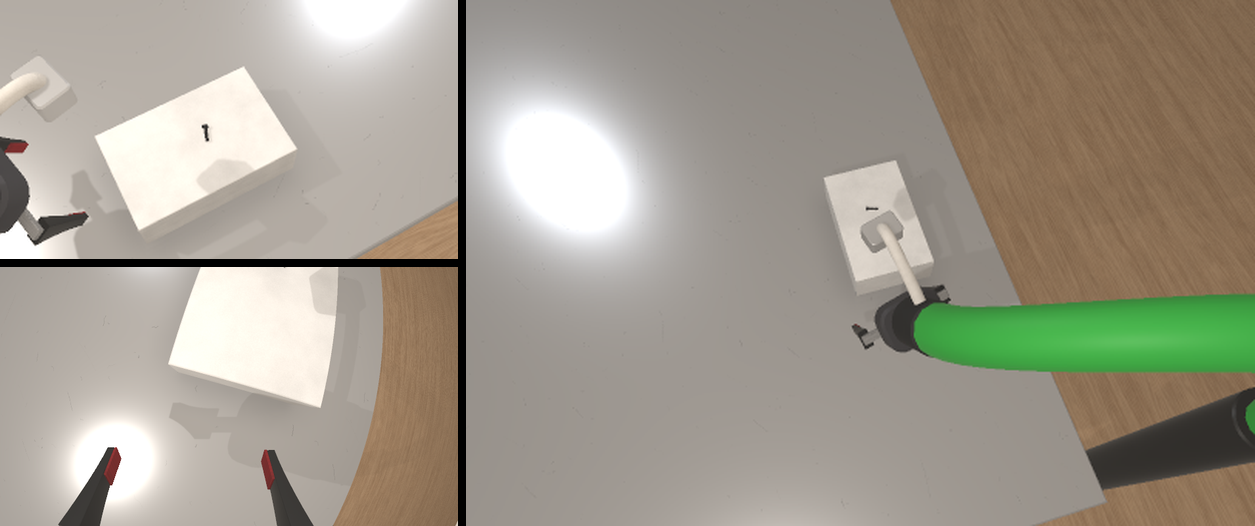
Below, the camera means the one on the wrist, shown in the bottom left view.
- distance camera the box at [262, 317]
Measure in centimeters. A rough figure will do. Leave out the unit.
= 14
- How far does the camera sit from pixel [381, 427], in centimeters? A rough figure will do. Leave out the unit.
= 115
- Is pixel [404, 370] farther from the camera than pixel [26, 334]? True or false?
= true
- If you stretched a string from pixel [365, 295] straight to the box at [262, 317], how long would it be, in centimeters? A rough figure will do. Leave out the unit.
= 19
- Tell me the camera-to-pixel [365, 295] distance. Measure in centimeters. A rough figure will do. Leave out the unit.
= 21
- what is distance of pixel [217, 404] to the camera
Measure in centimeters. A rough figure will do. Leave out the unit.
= 19
